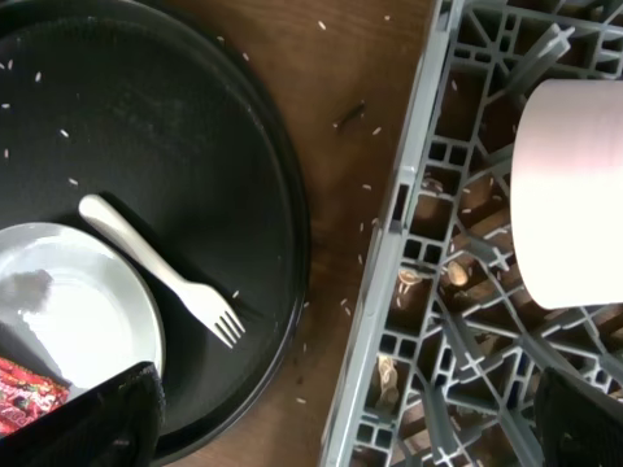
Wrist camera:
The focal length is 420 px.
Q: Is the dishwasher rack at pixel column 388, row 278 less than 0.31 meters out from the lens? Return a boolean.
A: True
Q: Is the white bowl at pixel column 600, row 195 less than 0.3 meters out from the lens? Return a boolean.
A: True
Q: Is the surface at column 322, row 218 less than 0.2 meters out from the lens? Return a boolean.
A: False
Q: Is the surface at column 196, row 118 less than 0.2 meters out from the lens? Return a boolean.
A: False
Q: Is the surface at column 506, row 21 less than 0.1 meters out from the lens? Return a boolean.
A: False
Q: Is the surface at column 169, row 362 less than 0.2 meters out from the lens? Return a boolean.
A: False
